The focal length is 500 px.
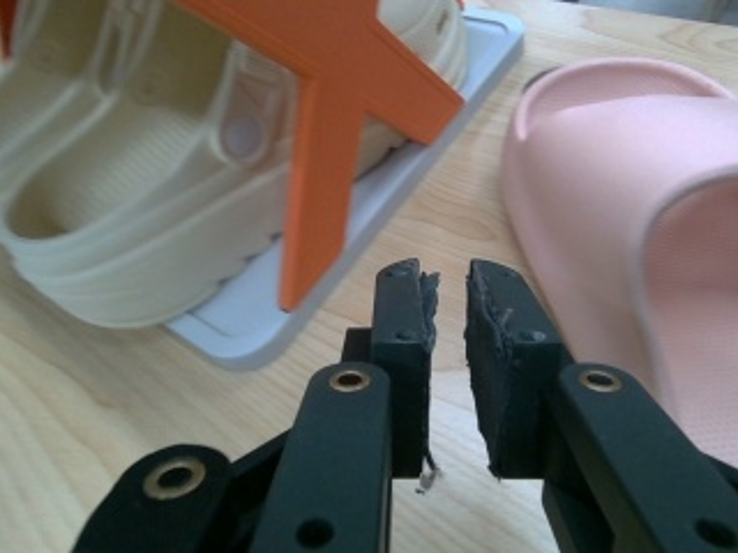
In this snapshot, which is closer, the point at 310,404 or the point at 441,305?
the point at 310,404

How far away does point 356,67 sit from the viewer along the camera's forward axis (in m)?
0.182

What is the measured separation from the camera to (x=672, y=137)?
0.131 meters

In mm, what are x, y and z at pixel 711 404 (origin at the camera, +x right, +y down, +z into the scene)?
(98, 37, 136)

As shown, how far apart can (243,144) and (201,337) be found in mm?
81

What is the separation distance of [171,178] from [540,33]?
238 mm

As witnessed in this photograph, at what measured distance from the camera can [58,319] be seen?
25.9 cm

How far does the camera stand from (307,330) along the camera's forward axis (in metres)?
0.217

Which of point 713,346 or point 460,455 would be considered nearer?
point 713,346

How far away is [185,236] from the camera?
0.200 m

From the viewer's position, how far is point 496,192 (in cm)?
23.5

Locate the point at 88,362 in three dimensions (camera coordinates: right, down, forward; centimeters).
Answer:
(-12.7, 4.0, 23.7)

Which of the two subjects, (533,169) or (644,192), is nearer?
(644,192)

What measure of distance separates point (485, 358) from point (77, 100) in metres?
0.242

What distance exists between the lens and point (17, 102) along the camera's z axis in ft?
0.928

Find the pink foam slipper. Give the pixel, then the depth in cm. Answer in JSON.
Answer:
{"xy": [711, 231], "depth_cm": 17.4}

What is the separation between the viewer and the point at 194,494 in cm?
5.7

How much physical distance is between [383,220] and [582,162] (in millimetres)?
105
